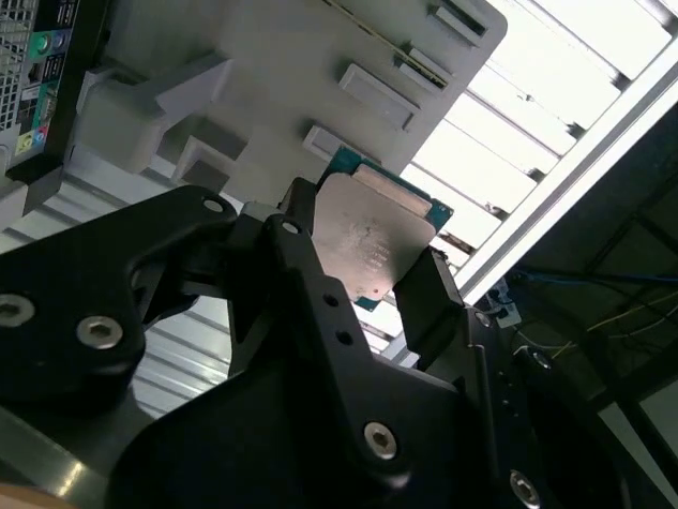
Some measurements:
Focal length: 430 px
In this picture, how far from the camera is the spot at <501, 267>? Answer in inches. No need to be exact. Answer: 14in.
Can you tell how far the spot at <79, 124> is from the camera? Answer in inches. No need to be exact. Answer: 7in.
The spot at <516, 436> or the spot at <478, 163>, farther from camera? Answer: The spot at <478, 163>.
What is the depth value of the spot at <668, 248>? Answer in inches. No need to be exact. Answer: 48in.
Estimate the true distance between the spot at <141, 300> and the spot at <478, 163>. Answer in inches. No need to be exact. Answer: 11in.
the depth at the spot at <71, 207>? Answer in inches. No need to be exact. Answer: 14in.
